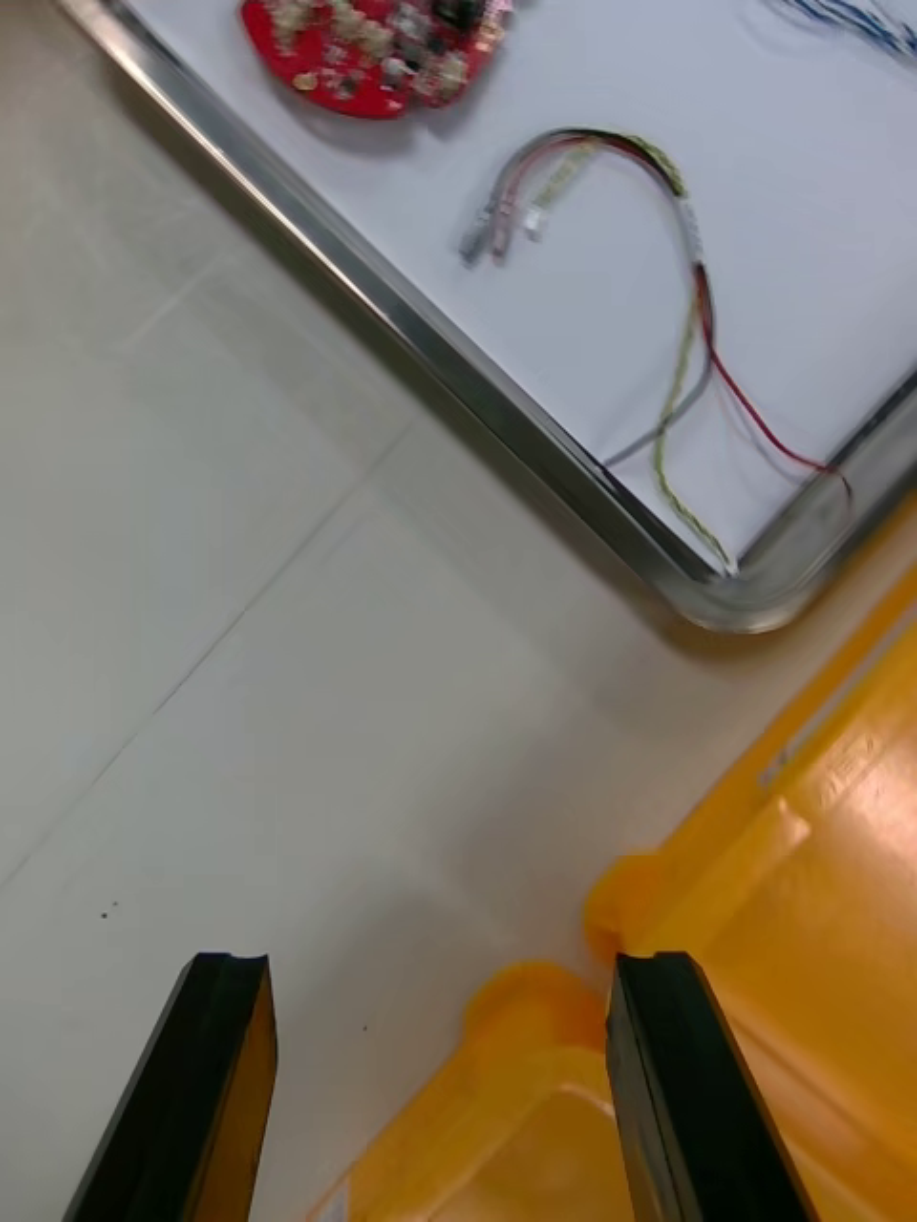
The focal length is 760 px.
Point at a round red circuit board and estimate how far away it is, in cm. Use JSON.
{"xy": [348, 58], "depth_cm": 26.0}
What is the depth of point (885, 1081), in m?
0.301
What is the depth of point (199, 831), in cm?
28.4
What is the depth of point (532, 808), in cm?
29.0
